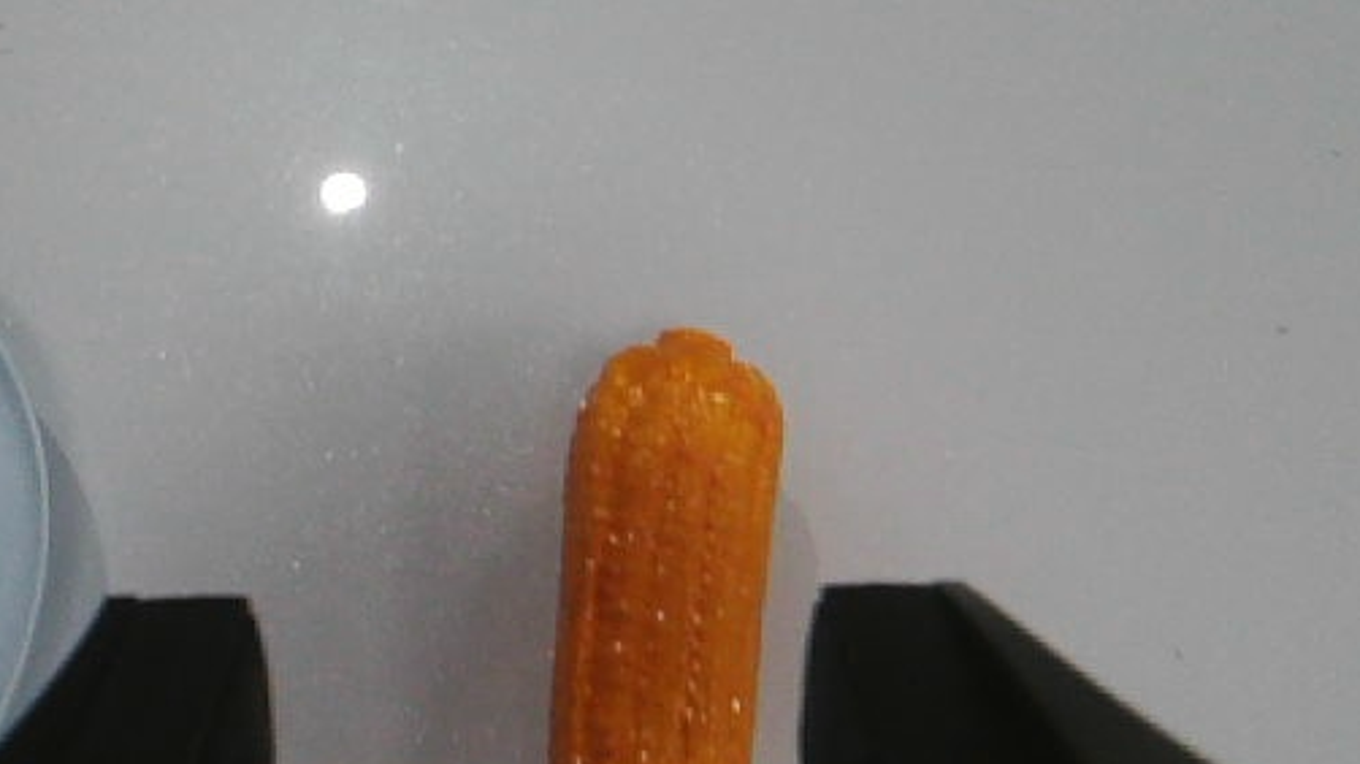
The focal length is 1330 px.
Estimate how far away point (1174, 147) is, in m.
0.339
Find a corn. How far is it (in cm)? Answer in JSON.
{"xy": [678, 442], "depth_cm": 27.3}
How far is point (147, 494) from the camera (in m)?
0.320
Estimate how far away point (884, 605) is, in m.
0.106
